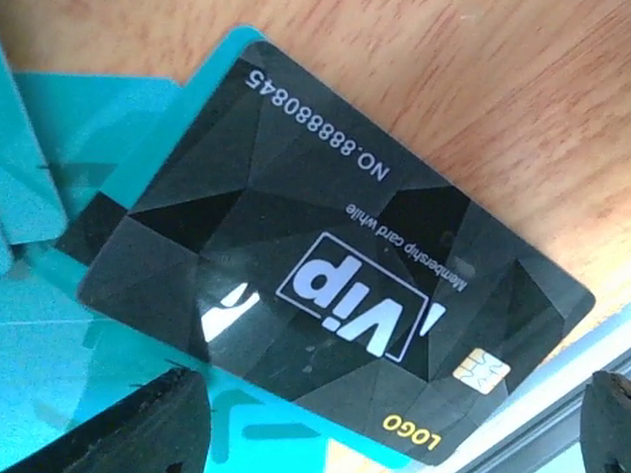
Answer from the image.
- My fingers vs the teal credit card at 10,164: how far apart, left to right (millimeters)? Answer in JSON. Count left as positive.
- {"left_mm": 57}
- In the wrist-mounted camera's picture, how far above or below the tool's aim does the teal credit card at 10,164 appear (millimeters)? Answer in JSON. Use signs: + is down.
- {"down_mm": -45}
